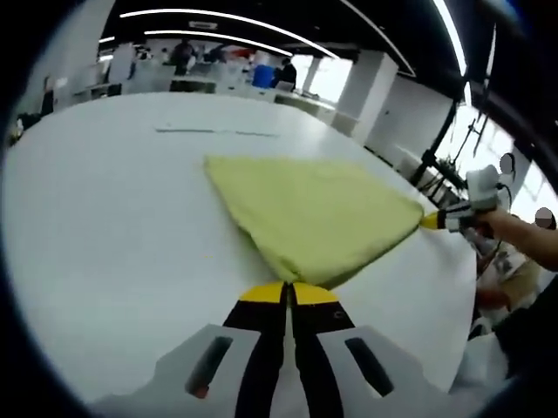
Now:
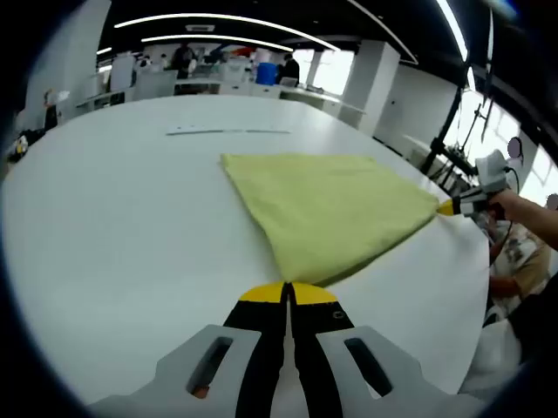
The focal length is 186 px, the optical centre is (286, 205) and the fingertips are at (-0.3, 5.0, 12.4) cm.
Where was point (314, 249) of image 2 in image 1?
[300, 256]
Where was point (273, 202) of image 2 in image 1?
[257, 207]
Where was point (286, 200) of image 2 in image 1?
[270, 206]
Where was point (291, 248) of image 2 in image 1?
[278, 253]
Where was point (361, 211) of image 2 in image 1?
[346, 219]
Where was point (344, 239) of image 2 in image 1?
[328, 247]
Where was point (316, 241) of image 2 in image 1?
[299, 249]
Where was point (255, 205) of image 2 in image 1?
[238, 209]
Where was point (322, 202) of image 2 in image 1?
[306, 209]
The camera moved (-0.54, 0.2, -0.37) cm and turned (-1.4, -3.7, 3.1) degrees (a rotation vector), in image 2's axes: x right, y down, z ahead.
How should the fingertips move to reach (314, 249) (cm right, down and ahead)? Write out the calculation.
In image 1: (300, 256)
Lens distortion: small
Without the rotation = (300, 256) rotated by (1.4, 3.7, -3.1) degrees = (315, 250)
Disparity in x = 315 - 314 = 1 px, too small to triangulate
Depth ≈ 14.8 cm
Right of the camera = (x - centre x) · depth / focal length = (314 - 286) · 14.8 / 186 = 2.2 cm
Down from the camera = (y - centre y) · depth / focal length = (249 - 205) · 14.8 / 186 = 3.5 cm
From the fingertips = (right, down, depth) - fingertips = (2.2, 3.5, 14.8) - (-0.3, 5.0, 12.4) = (2.5, -1.5, 2.4) cm
Between the fingers? no
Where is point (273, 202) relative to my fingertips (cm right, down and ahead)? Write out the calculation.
In image 1: (257, 207)
Lens distortion: small
Without the rotation = (257, 207) rotated by (1.4, 3.7, -3.1) degrees = (269, 204)
Disparity in x = 269 - 273 = -4 px, too small to triangulate
Depth ≈ 19.3 cm
Right of the camera = (x - centre x) · depth / focal length = (273 - 286) · 19.3 / 186 = -1.3 cm
Down from the camera = (y - centre y) · depth / focal length = (202 - 205) · 19.3 / 186 = -0.3 cm
From the fingertips = (right, down, depth) - fingertips = (-1.3, -0.3, 19.3) - (-0.3, 5.0, 12.4) = (-1.0, -5.3, 6.9) cm
Between the fingers? no
